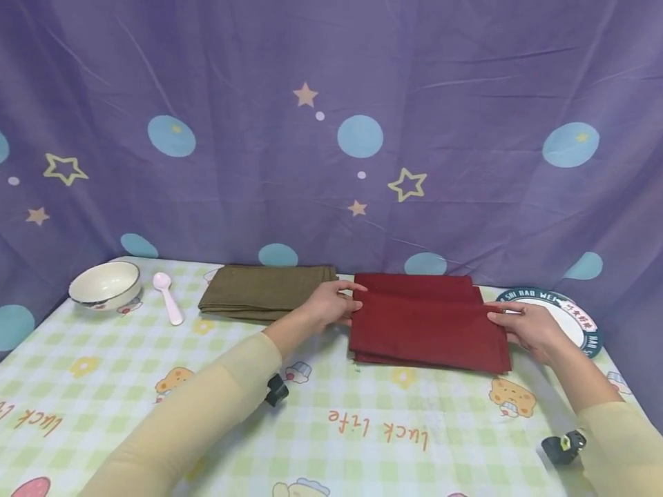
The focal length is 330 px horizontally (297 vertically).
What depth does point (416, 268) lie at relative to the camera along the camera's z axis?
2.224ft

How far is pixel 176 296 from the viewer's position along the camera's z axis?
647 millimetres

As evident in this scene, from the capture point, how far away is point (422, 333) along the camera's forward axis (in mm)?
538

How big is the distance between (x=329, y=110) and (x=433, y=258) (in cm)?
36.4

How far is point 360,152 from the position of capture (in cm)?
52.9

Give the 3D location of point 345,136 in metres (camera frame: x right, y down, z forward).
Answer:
(0.022, -0.195, 0.518)

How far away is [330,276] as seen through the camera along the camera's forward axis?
2.190 feet

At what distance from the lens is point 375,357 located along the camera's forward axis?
20.78 inches

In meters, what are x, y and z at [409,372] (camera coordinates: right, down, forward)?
(0.124, 0.219, 0.521)

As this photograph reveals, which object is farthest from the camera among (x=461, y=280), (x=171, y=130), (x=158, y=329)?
(x=461, y=280)

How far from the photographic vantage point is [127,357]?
545 millimetres

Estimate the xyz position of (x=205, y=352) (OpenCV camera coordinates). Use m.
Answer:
(-0.211, 0.194, 0.555)

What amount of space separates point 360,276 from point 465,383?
28.7 centimetres

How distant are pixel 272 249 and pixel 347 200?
206 millimetres

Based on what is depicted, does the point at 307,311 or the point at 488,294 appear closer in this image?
the point at 307,311

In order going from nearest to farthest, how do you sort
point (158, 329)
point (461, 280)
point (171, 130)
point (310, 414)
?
point (310, 414)
point (171, 130)
point (158, 329)
point (461, 280)

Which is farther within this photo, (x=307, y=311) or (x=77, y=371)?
(x=77, y=371)

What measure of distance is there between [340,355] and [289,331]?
137 millimetres

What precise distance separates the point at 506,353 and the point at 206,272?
59.5 centimetres

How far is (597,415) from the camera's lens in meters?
0.364

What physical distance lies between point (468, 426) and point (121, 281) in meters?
0.661

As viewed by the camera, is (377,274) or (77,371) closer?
(77,371)

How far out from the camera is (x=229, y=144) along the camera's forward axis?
1.762 ft
